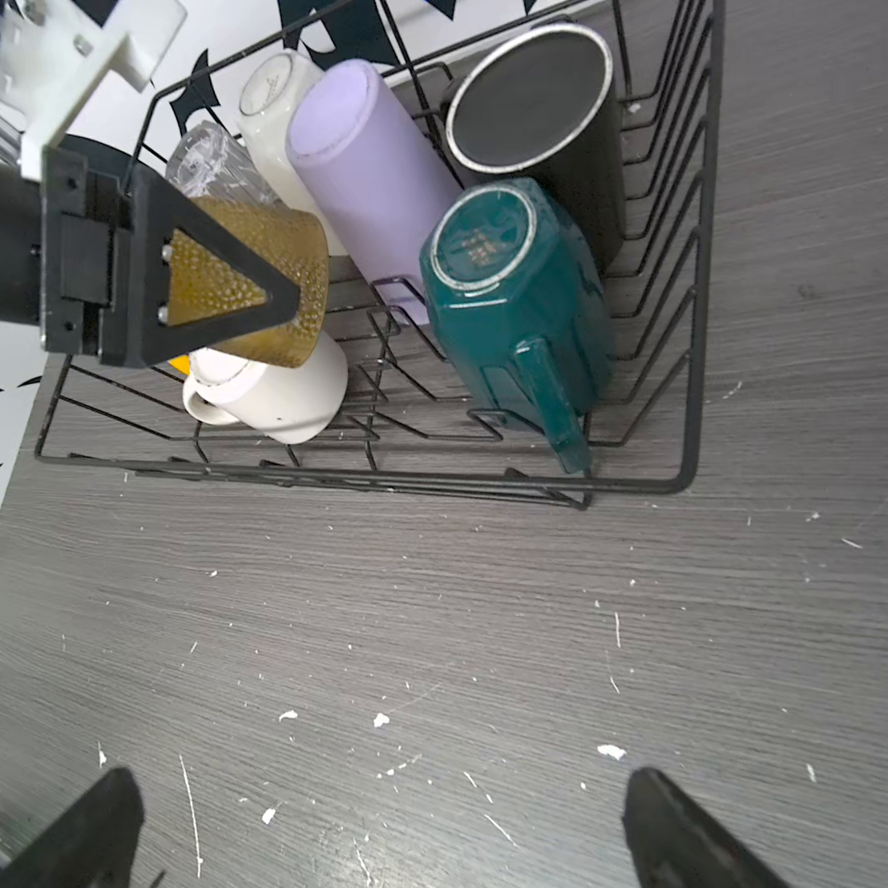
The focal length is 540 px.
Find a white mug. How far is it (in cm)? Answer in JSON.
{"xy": [288, 402], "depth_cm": 35.7}
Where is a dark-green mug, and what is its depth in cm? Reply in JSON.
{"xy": [507, 265], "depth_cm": 21.8}
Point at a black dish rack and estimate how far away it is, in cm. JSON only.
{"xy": [405, 438], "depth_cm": 39.1}
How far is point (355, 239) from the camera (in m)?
0.312
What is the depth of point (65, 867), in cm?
7.1
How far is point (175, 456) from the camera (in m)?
0.512
